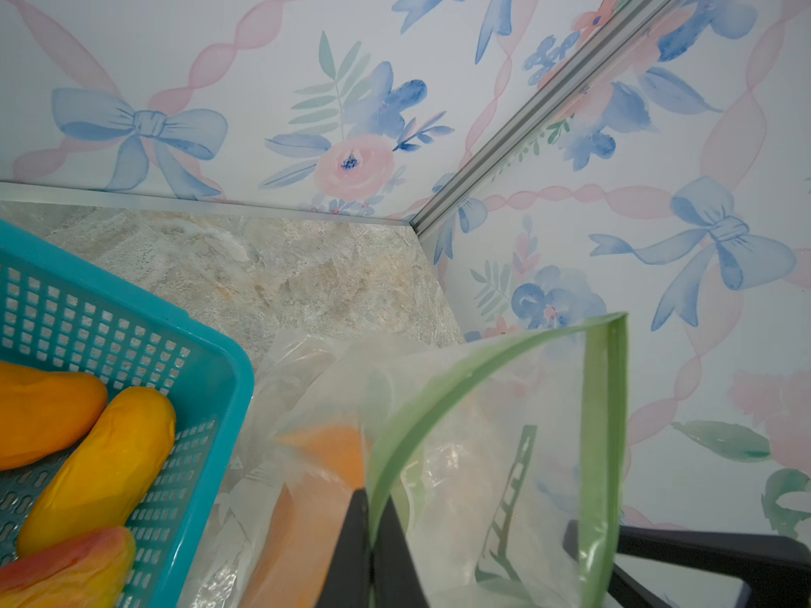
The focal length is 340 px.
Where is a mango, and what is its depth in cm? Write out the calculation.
Pixel: (101, 484)
Edges: (68, 458), (135, 507)
Size in pixels = √((135 - 68)² + (507 - 458)²) = 83 px
Real size ≈ 5.2 cm
Depth = focal length × real size / size in pixels = 340 × 5.2 / 83 = 21.3 cm
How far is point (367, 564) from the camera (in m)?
0.067
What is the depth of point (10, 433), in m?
0.207
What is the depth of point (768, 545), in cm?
13.5
